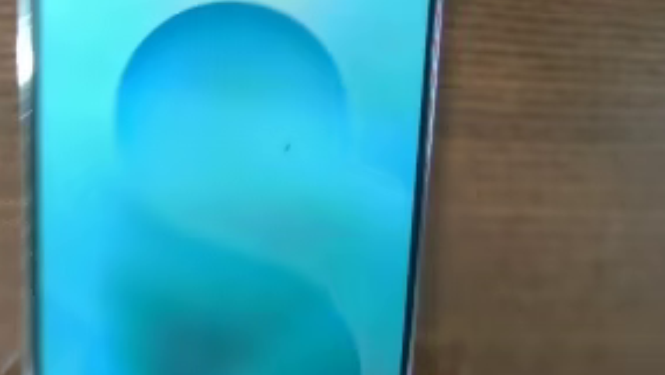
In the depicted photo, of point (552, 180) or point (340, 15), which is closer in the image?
point (340, 15)

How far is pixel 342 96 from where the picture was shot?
0.132 meters

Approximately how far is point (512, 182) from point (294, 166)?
4.4cm

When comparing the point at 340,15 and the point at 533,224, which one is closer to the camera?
the point at 340,15

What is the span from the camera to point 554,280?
0.153 m

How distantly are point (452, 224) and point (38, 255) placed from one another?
76 mm

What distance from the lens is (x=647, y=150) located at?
0.493 feet

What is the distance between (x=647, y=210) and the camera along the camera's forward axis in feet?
0.502

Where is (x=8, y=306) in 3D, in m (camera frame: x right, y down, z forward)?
(-0.060, 0.022, 0.140)

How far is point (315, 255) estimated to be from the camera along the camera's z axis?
13.9cm

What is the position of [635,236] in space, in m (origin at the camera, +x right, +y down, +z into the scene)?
(0.062, 0.010, 0.154)

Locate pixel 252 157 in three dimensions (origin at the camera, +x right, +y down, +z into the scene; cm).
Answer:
(-1.4, -0.5, 13.2)

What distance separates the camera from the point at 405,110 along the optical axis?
0.444ft

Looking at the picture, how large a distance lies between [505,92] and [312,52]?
1.55 inches

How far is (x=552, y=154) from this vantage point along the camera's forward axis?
0.484 feet

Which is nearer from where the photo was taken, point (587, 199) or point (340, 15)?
point (340, 15)

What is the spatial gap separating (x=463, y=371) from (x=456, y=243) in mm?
27

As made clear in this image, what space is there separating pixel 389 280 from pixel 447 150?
27 millimetres

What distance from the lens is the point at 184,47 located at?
0.415 feet

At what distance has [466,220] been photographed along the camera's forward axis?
0.148 m

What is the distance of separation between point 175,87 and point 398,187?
44mm
